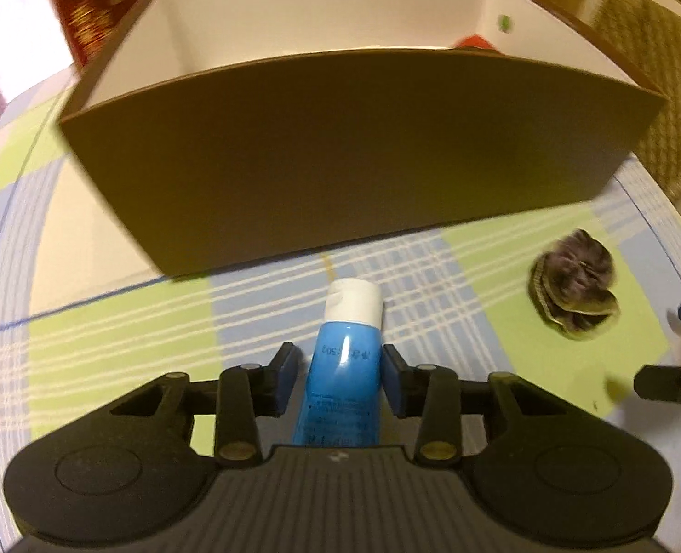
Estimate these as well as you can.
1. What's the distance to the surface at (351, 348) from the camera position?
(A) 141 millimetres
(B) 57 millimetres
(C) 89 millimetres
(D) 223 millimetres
A
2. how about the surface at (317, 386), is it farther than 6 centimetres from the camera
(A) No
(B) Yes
B
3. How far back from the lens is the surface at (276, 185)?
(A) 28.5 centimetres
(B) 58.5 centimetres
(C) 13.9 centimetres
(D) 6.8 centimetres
C
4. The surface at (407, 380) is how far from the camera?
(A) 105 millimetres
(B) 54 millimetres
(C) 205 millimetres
A
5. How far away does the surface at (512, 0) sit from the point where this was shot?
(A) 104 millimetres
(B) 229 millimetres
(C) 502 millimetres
B
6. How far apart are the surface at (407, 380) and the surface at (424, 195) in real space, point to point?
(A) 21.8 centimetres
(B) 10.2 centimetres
B
